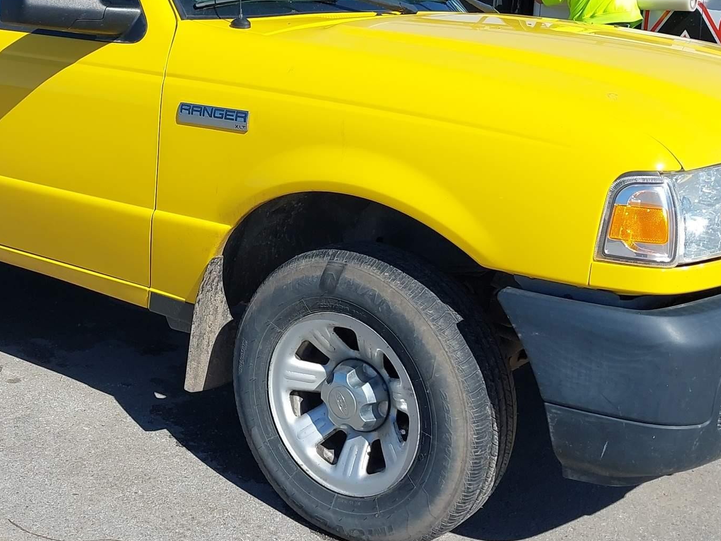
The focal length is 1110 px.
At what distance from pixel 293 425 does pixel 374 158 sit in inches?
34.9

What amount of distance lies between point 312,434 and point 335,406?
0.51 feet

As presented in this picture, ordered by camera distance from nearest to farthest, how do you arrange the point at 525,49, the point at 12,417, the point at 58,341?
the point at 525,49 → the point at 12,417 → the point at 58,341

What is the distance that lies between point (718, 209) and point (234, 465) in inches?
71.3

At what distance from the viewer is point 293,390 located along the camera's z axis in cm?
337

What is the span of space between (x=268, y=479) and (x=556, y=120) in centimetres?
143

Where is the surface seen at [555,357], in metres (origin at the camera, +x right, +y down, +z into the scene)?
(0.48, 0.21, 2.81)

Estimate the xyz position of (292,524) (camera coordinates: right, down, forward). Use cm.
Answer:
(-21, 77, 343)

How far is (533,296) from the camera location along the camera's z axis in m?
2.82

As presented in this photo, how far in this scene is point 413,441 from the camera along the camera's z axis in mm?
3106

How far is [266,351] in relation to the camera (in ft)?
11.0

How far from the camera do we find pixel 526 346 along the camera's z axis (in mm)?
2847

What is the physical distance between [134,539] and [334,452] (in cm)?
65

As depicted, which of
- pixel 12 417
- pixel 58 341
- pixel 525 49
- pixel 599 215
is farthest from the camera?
pixel 58 341

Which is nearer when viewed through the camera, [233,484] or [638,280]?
[638,280]

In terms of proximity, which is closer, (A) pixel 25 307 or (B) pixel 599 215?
(B) pixel 599 215

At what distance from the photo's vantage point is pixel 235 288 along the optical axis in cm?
355

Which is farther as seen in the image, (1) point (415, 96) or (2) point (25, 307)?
(2) point (25, 307)

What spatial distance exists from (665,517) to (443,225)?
4.49ft

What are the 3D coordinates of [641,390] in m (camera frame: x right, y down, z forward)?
(0.66, 0.28, 2.73)

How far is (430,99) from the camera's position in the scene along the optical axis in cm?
292

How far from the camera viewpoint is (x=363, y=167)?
299cm

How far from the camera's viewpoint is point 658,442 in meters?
2.78
